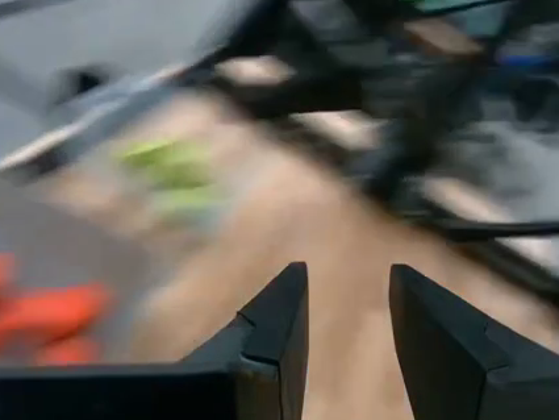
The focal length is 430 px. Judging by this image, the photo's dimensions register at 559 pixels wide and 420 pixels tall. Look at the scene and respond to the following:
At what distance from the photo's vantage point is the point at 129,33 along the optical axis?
217.1cm

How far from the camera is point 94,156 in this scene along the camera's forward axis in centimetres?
51.2

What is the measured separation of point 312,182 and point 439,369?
0.574 m

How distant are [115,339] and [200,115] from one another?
355 millimetres

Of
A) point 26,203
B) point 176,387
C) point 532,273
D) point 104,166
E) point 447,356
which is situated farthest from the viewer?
point 532,273

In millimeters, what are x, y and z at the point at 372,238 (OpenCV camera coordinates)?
(136, 42, 607)

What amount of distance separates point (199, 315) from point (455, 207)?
0.439m

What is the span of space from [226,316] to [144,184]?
185mm

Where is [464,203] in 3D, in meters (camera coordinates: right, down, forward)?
(0.303, -0.011, 0.666)

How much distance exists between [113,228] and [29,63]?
5.577 feet

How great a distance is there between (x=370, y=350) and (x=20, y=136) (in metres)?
1.548

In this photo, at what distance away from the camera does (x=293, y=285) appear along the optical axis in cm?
9.3

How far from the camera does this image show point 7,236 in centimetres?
42.4

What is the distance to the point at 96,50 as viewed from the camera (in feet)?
6.599

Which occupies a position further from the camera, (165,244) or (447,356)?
(165,244)

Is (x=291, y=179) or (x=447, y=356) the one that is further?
(x=291, y=179)

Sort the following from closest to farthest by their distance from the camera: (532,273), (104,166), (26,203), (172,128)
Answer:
(26,203)
(104,166)
(172,128)
(532,273)

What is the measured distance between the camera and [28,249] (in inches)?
16.67

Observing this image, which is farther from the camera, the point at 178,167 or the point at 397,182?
the point at 397,182

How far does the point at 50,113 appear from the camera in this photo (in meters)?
1.690

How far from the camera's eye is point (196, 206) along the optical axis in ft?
1.732

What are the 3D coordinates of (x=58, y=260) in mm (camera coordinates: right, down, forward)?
(-208, 48, 426)

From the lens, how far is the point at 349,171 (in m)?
0.686
